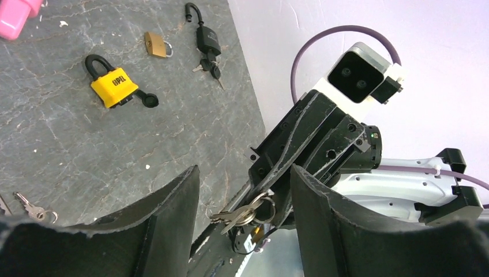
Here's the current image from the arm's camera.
Query: Imagine wiping the image blank with a sideways stroke beginning at the left border. Does the key at 34,210 vanish ahead of the centre point?
Result: yes
Query: Suppose the key at 34,210 gets flicked horizontally so it crosses the whole picture before leaving. Does it go right or left?
Result: right
